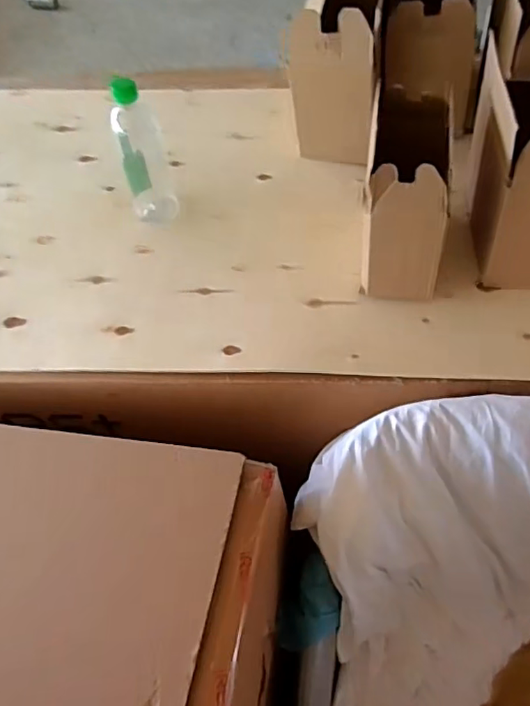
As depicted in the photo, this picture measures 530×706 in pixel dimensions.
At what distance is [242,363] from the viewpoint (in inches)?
27.71

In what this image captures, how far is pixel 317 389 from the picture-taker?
691 millimetres

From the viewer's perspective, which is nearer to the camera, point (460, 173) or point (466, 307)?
point (466, 307)

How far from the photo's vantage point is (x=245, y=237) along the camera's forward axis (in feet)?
2.752

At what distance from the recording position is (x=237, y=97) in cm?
101.8

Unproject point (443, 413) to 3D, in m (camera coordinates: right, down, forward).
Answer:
(0.207, 0.070, 0.627)

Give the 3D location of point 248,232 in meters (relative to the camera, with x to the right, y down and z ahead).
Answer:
(-0.022, -0.175, 0.842)

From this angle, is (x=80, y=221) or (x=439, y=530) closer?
(x=439, y=530)

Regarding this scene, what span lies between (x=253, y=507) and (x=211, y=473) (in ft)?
0.205

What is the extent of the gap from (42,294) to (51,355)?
114 mm

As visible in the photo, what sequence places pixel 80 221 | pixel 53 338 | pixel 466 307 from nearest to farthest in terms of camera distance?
pixel 466 307 → pixel 53 338 → pixel 80 221

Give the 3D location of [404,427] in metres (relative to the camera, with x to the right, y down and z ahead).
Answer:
(0.163, 0.088, 0.631)

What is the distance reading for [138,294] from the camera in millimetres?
803

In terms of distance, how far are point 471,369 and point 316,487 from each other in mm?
235

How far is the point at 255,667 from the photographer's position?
59.2 cm

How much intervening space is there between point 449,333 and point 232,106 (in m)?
0.597

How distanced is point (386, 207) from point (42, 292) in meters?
0.497

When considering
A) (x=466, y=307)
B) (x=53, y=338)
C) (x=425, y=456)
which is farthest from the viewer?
(x=53, y=338)

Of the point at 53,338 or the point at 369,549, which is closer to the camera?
the point at 369,549

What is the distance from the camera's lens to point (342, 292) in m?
0.739

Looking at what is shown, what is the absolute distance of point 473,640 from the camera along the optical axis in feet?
2.396

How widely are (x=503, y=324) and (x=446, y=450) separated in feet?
0.590

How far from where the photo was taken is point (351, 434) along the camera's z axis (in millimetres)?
647
